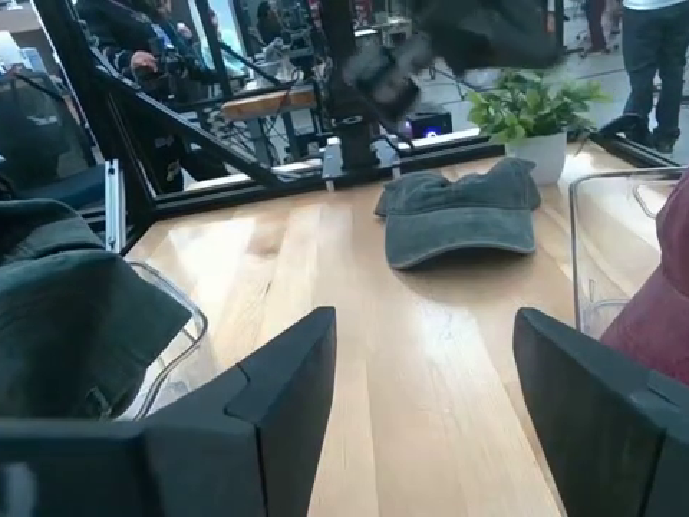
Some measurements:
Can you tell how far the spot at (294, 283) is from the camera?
512 millimetres.
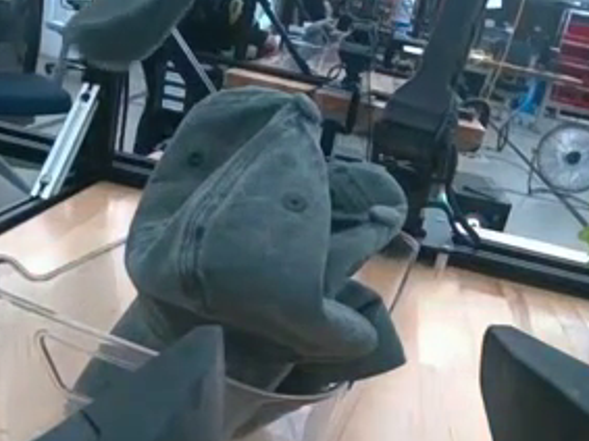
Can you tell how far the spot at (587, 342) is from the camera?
646 millimetres.
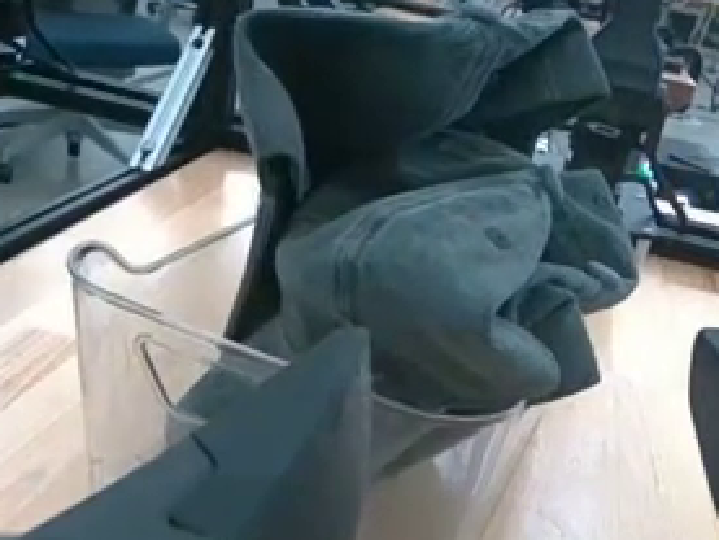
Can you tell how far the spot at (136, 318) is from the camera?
272 millimetres.
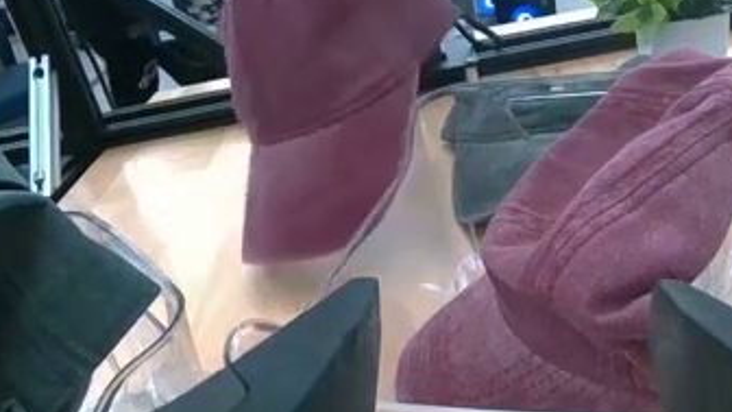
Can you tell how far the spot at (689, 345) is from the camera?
87 millimetres.
